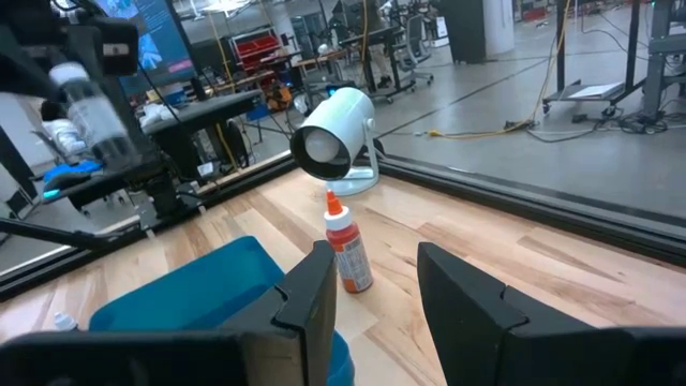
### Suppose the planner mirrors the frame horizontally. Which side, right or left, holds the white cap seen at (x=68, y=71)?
right

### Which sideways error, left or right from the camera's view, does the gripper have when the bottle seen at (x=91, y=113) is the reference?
right

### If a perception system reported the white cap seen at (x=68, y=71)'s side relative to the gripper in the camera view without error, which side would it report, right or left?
left

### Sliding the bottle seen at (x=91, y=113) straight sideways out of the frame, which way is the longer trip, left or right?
right

